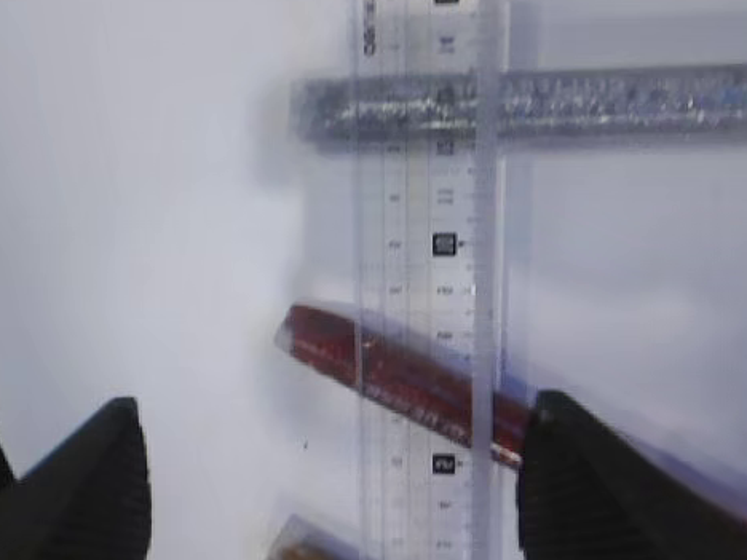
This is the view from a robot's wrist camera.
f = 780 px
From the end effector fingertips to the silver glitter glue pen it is 4.1 in.
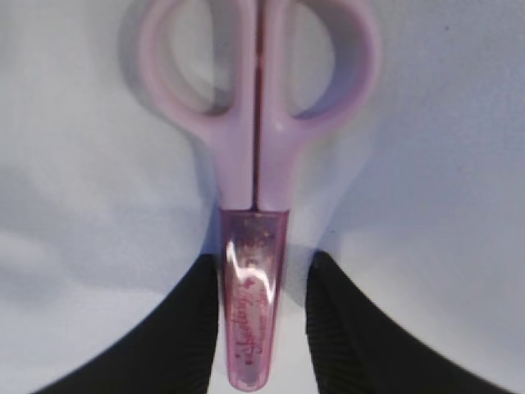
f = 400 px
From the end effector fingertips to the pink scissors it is 1.7 in.
